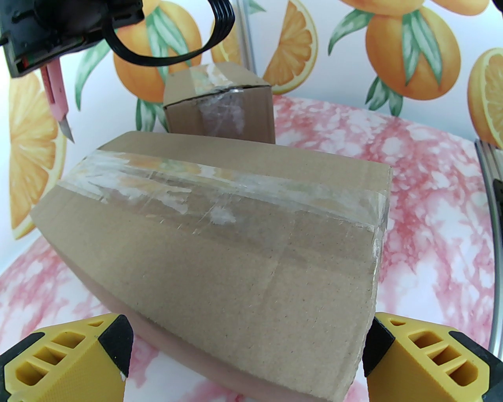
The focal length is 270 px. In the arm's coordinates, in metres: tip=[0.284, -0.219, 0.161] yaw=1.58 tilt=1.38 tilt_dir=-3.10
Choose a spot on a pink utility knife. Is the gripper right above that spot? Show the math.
Pink utility knife: at (57, 102)
Spot straight below the gripper: (264, 391)
Error right in the image ~ -0.119 m
Error up in the image ~ 0.120 m
Image right, in the arm's axes = (cos(yaw), sin(yaw)) = (cos(1.58), sin(1.58)) = (-0.009, 1.000)
Image up, in the arm's axes = (-sin(yaw), cos(yaw)) = (-1.000, -0.009)
Move = error right * image right + error up * image up = -0.119 * (-0.009, 1.000) + 0.120 * (-1.000, -0.009) = (-0.119, -0.120) m
Goal = tip + move = (0.284, -0.219) + (-0.119, -0.120) = (0.165, -0.339) m
Length of the move = sqrt((-0.119)**2 + (-0.120)**2) = 0.169 m
Lined up (within 0.02 m)? 0.169 >= 0.02, so no
